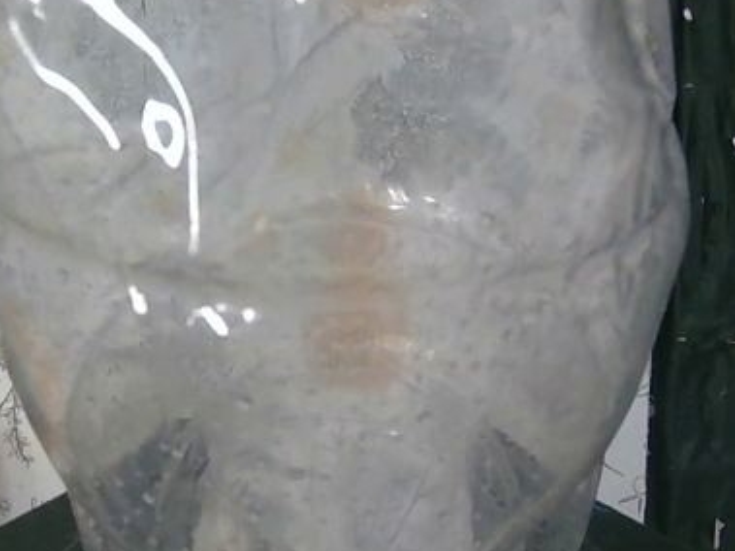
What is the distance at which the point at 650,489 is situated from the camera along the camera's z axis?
0.950 ft

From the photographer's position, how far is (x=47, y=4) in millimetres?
62

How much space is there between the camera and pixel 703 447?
11.42 inches

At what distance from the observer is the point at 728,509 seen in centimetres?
28.8

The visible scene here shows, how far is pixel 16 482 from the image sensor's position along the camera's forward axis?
30.2 cm

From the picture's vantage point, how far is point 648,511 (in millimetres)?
289

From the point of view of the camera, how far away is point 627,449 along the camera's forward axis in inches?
11.33

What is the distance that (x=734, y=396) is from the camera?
29.1 centimetres
